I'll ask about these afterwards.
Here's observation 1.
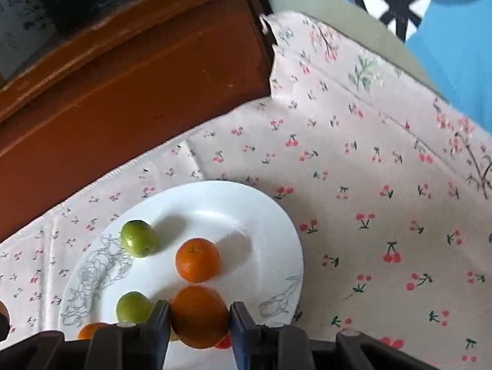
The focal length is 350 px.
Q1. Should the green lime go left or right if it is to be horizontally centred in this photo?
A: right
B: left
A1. A

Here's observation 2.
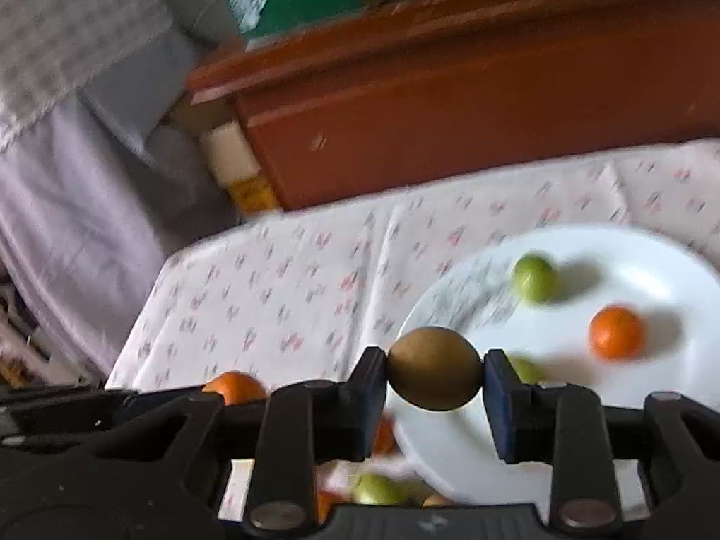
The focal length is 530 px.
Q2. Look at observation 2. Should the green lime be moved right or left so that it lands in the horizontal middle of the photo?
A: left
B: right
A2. A

